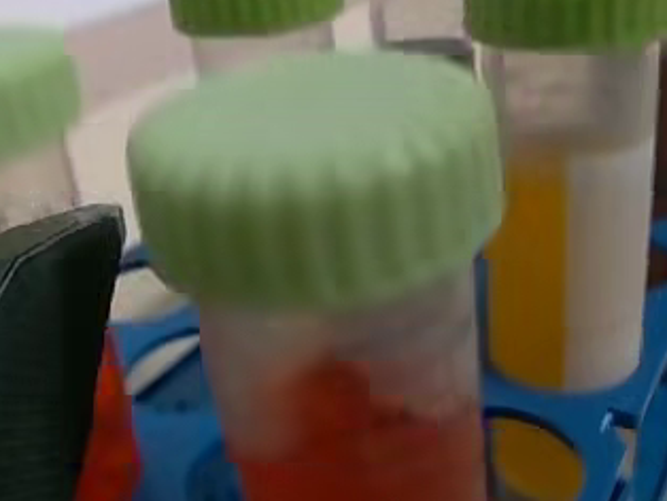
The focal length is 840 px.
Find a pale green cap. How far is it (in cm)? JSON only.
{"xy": [328, 179], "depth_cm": 6.9}
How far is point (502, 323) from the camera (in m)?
0.16
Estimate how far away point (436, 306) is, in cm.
8.4
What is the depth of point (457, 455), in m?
0.09
